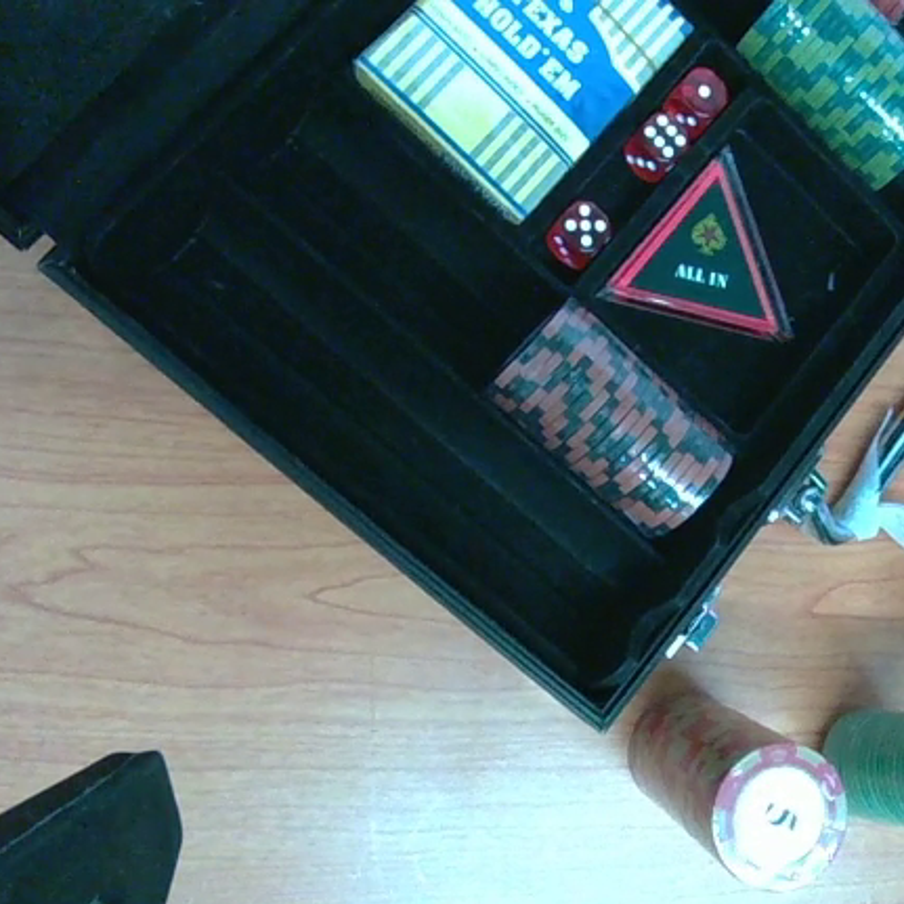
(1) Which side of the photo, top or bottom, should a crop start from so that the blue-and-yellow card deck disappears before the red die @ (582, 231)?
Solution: Top
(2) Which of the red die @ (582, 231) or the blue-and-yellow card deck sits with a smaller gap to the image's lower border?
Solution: The red die
